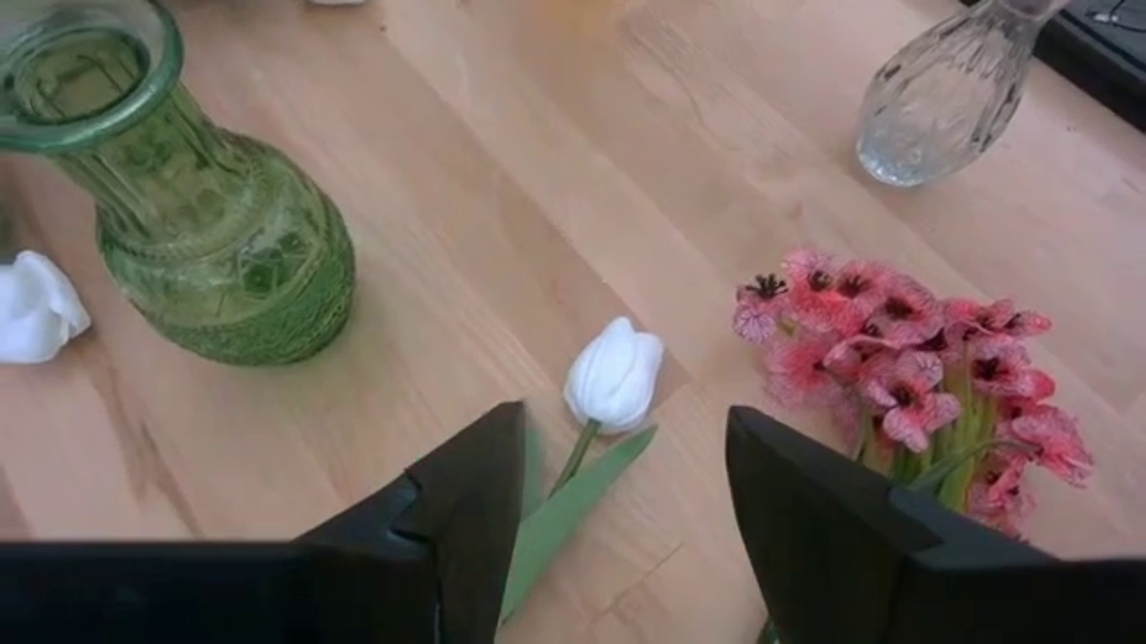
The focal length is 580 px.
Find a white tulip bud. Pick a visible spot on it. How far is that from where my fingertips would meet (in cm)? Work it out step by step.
Where the fingertips would meet: pixel (632, 423), depth ≈ 10.9 cm
White tulip bud: pixel (611, 374), depth ≈ 22.0 cm
Forward = object depth − fingertip depth = 22.0 − 10.9 = 11.1 cm
Right of the fingertips ≈ 0.3 cm
Down from the fingertips ≈ 0.0 cm
Total distance = √(forward² + right² + down²) = √(11.1² + 0.3² + 0.0²) = 11.1 cm
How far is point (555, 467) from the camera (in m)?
0.23
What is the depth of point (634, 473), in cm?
23.1
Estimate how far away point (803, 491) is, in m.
0.08
